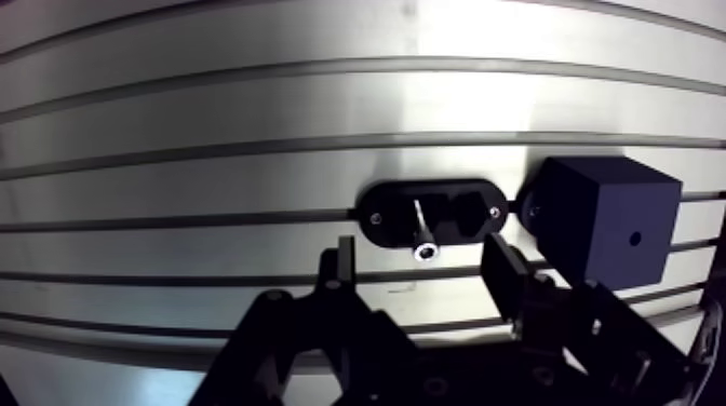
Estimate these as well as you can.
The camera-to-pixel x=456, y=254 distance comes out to 11.6 in.
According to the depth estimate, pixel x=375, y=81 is 10.0 in from the camera.
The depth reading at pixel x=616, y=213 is 8.3 in.
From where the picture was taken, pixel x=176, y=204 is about 11.0 in away.
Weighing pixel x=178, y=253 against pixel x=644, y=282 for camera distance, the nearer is pixel x=644, y=282.
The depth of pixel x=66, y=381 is 12.9 in.
